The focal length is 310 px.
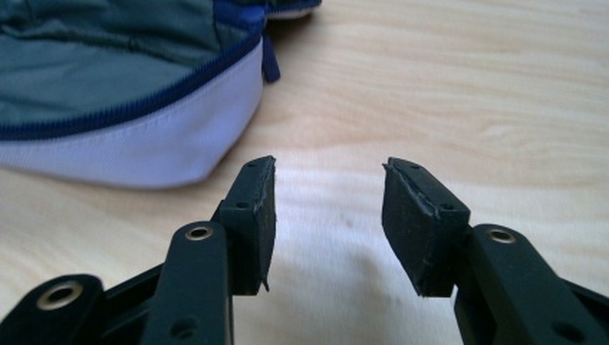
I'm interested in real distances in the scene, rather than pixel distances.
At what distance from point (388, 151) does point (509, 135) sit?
6.2 cm

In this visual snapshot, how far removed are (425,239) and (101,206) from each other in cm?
13.7

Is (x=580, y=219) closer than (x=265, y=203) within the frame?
No

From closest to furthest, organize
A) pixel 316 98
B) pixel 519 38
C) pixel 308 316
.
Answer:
1. pixel 308 316
2. pixel 316 98
3. pixel 519 38

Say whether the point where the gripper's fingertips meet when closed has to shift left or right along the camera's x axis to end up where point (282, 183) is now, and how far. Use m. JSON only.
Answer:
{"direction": "left", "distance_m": 0.019}

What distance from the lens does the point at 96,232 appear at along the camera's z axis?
13.2 centimetres

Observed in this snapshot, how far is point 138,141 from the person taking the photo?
10.8cm

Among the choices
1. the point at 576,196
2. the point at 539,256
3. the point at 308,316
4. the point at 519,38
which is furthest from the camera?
the point at 519,38

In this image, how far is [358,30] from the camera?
0.694 feet

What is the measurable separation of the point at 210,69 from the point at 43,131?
58mm

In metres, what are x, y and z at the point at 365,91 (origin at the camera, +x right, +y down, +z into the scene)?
(0.035, -0.046, 0.176)

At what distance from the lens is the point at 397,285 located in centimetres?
11.5

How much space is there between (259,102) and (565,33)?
0.203 m

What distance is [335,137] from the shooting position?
15.8 centimetres

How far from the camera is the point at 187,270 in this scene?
0.057 meters

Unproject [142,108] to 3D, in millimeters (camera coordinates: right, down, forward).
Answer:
(-53, -21, 103)

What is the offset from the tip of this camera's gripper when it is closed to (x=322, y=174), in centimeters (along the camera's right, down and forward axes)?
(0.0, -0.5, 3.3)

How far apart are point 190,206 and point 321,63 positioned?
4.55 inches

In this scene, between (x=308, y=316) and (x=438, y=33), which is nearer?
(x=308, y=316)

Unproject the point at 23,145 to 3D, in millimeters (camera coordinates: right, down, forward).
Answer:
(-94, -9, 104)

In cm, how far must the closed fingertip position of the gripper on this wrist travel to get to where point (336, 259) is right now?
2.9

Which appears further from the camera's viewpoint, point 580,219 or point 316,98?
point 316,98

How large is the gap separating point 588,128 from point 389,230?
137 millimetres

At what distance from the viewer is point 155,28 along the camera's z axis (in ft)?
0.605

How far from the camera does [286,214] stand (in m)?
0.134

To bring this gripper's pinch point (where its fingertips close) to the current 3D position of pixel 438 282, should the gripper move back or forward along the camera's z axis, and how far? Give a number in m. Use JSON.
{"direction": "back", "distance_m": 0.037}

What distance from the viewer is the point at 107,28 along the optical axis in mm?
197
